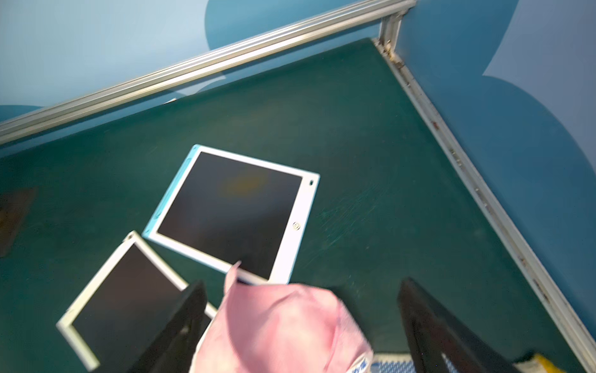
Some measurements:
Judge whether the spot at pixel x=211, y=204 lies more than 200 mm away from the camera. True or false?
True.

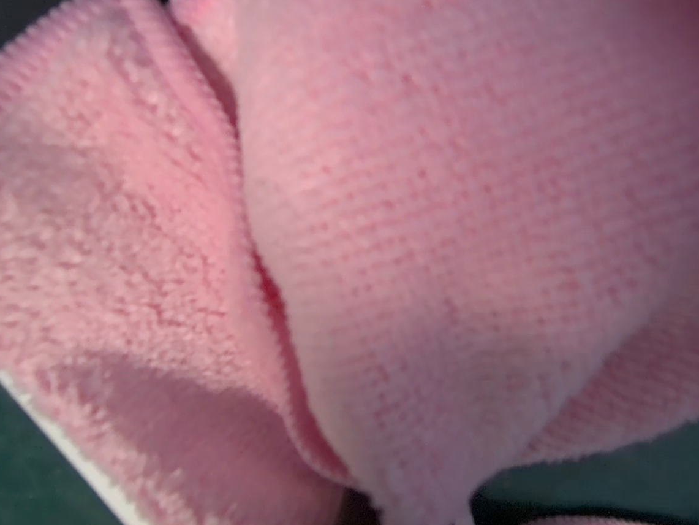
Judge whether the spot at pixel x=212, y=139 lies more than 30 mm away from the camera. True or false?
True.

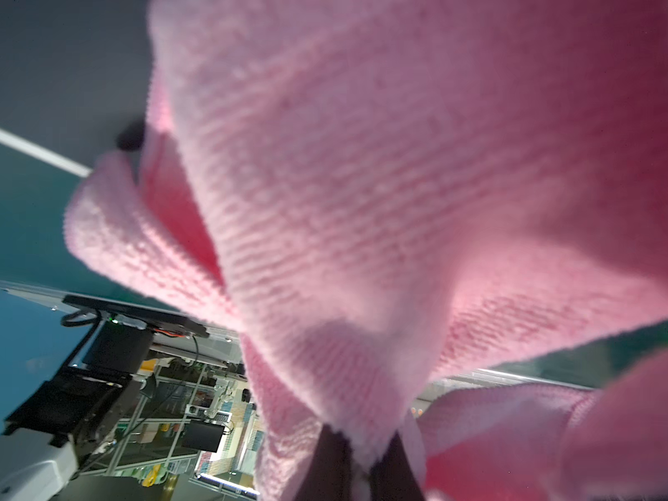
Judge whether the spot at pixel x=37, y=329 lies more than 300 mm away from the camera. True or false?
True.

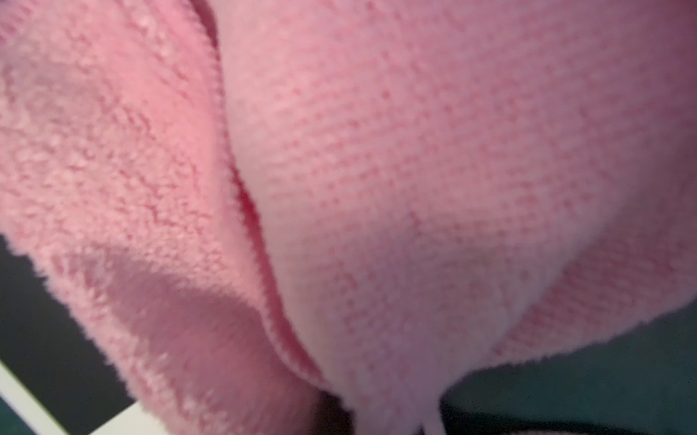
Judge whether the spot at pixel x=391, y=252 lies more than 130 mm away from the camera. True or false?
False.

